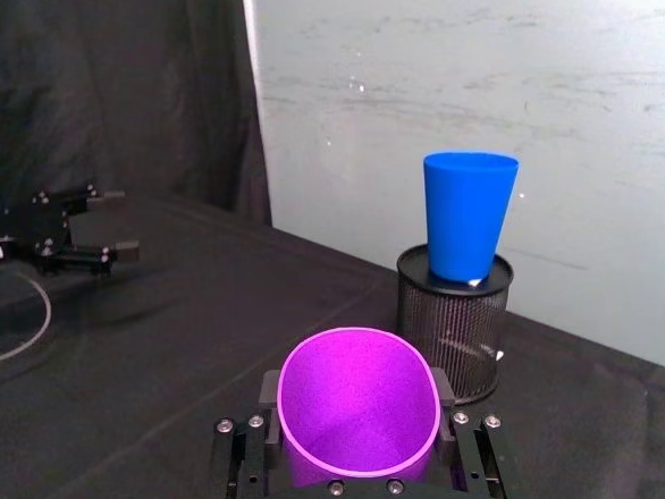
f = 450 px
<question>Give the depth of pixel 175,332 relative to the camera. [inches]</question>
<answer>16.8</answer>
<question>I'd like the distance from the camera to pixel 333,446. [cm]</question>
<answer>17.8</answer>
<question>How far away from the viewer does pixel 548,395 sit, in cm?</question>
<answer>35.1</answer>
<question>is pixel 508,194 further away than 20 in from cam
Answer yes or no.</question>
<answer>no</answer>
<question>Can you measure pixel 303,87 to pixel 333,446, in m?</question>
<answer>0.867</answer>
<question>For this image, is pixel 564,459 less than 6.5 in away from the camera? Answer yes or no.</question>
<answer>no</answer>
